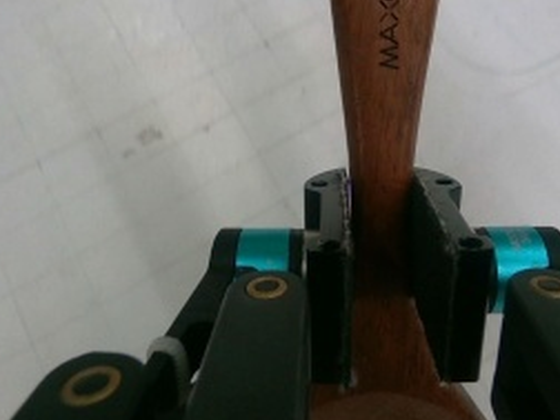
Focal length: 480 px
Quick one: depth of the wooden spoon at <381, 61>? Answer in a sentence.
It's roughly 81 mm from the lens.

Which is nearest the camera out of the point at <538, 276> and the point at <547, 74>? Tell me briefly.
The point at <538, 276>, it seems.

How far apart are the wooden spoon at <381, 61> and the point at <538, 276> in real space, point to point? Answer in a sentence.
It comes to 43 mm.

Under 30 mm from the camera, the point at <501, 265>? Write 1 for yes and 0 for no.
0

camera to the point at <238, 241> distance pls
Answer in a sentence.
The camera is 85 mm from the point at <238, 241>.

